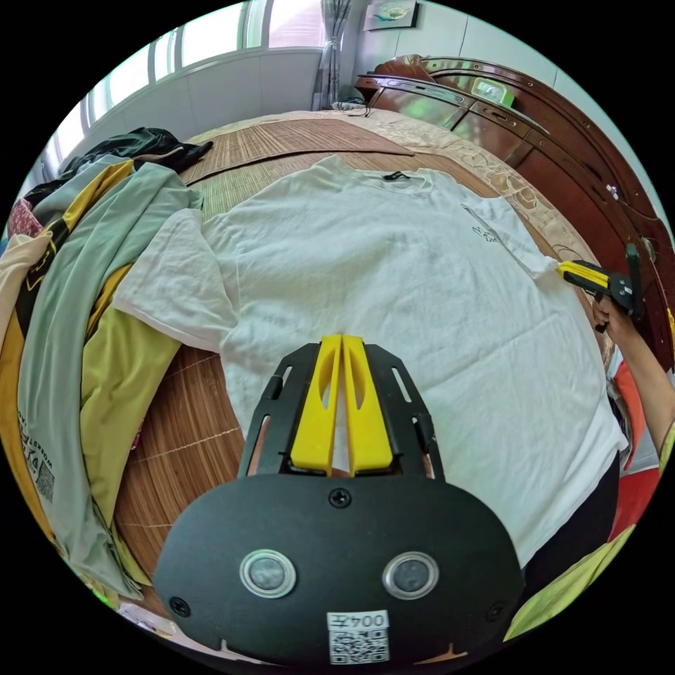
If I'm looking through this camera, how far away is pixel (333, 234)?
Maybe 24.8 cm.
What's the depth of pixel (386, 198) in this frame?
30.1 cm.
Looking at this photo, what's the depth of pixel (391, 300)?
I'd estimate 21.7 cm.
